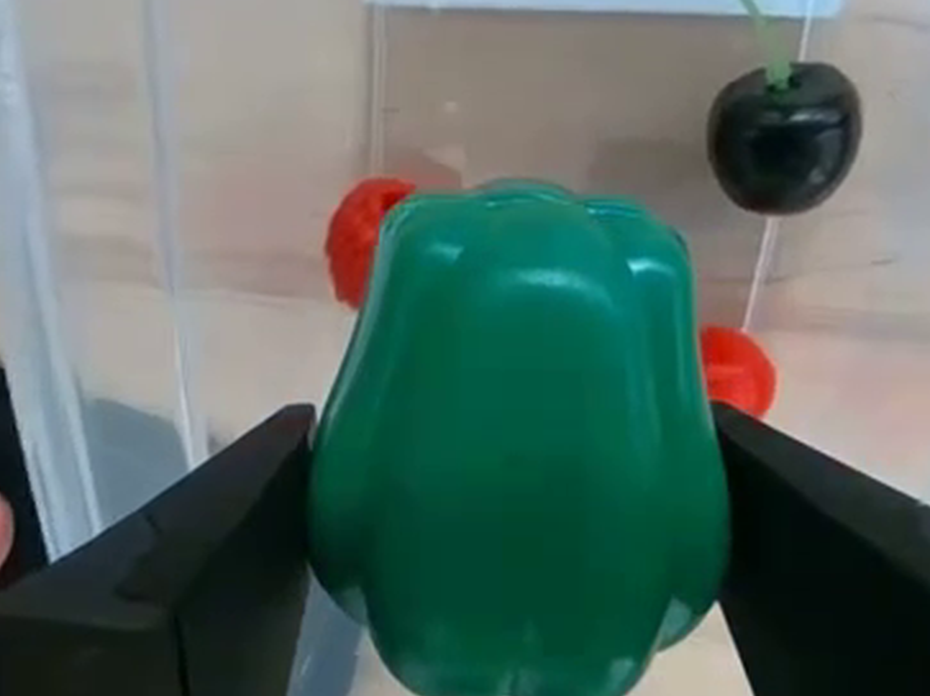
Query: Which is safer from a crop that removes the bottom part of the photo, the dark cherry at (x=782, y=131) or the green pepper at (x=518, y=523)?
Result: the dark cherry
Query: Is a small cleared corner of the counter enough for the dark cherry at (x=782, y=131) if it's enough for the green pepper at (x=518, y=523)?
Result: yes
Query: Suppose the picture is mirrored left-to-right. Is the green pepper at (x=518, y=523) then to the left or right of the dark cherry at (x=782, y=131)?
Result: right
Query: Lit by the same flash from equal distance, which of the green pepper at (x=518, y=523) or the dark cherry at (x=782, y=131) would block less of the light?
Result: the dark cherry
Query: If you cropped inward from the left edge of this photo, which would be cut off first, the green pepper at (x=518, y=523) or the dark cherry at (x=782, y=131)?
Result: the green pepper
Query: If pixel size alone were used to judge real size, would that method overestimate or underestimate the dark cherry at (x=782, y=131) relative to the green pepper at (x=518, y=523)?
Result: underestimate
